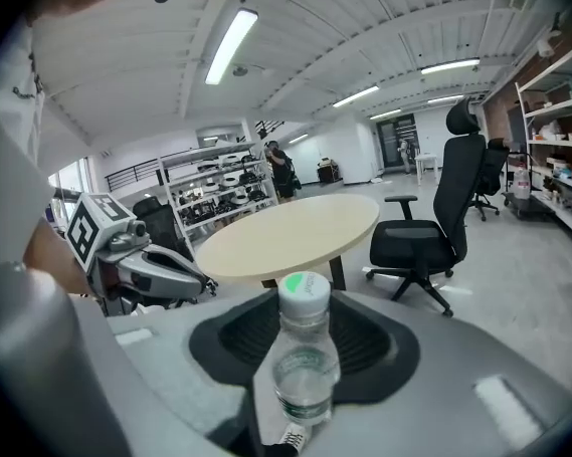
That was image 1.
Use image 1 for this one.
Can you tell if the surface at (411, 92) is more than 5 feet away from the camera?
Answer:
yes
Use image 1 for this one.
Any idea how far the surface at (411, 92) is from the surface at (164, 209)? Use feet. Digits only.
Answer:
20.4
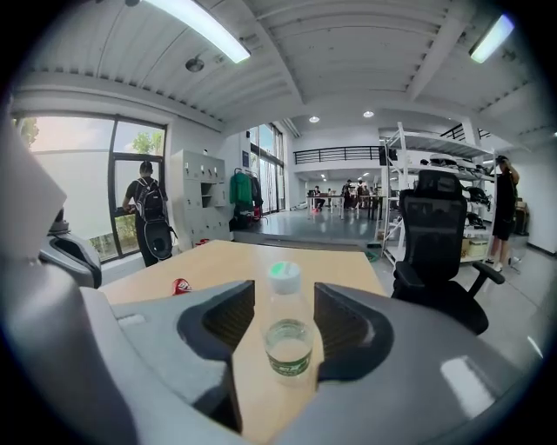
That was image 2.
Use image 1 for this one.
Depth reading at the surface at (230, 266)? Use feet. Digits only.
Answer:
1.5
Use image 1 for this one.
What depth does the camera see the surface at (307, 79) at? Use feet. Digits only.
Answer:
6.5
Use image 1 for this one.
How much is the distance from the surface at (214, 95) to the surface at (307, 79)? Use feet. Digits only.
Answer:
5.6
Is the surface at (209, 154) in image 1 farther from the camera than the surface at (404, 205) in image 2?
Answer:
yes
